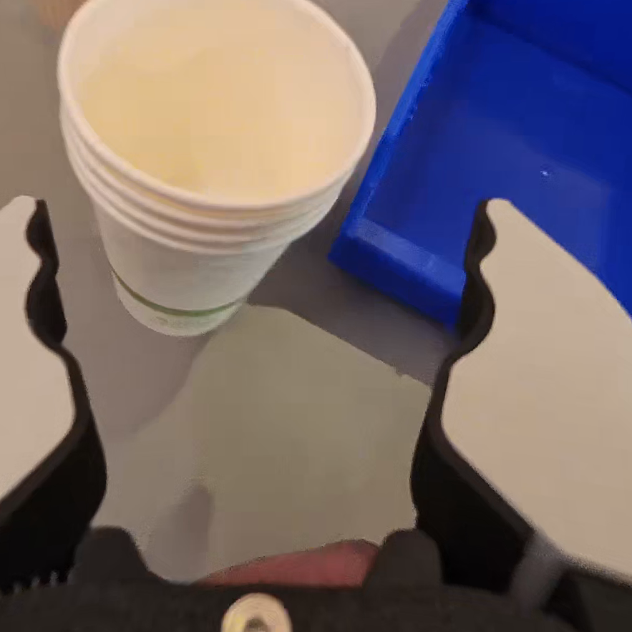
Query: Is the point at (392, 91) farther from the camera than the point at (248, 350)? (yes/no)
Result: yes
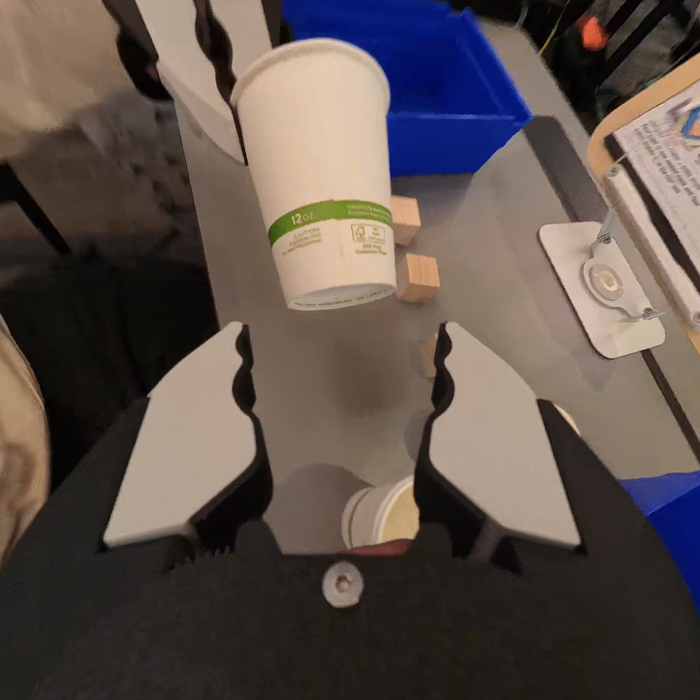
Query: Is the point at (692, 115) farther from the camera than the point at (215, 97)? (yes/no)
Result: yes
